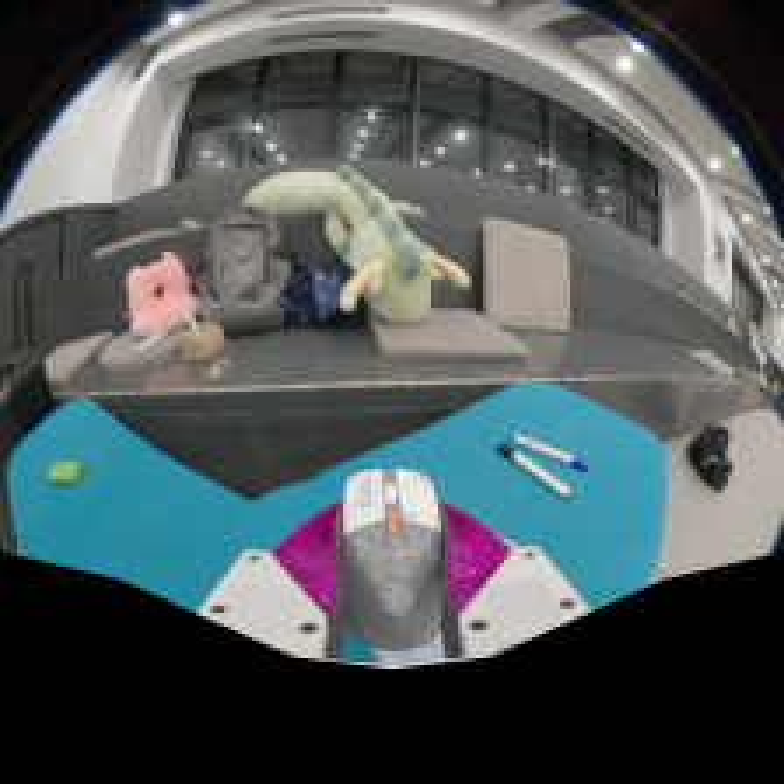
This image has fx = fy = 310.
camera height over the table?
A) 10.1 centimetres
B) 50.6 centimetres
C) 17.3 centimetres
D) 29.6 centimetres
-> D
